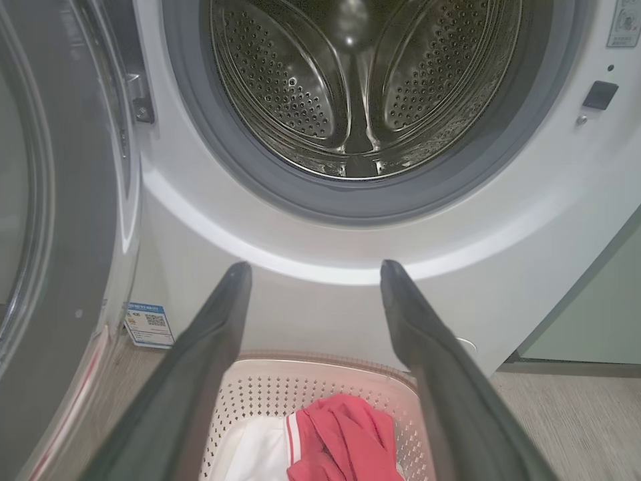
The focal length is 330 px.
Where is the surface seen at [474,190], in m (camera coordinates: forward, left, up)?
(0.353, -0.167, 0.055)

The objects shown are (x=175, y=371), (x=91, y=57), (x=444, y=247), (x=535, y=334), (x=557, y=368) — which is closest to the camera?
(x=175, y=371)

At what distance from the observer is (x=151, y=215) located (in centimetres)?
36.9

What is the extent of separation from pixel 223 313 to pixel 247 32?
25.99 inches

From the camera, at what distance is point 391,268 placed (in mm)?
96

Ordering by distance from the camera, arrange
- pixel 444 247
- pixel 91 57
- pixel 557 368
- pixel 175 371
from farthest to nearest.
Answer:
pixel 557 368 > pixel 444 247 > pixel 91 57 > pixel 175 371

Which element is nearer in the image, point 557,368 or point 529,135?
point 529,135

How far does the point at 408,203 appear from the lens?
1.196ft

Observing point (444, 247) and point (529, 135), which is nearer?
point (529, 135)

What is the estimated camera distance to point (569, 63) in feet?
0.88

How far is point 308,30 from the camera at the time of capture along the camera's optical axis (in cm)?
60.2

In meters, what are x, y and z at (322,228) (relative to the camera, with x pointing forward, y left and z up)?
(0.394, -0.002, 0.015)

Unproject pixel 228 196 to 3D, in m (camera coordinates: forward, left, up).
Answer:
(0.372, 0.103, 0.050)

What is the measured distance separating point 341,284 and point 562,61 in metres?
0.32

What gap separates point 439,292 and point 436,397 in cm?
38.6

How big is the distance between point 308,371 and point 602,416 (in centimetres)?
57.9

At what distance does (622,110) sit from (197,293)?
0.51m

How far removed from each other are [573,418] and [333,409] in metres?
0.48

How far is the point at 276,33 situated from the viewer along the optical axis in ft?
1.98

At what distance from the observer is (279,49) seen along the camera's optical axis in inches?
24.36

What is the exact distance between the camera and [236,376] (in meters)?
0.43

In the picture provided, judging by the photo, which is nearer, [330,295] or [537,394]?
[330,295]

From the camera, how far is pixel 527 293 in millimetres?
420
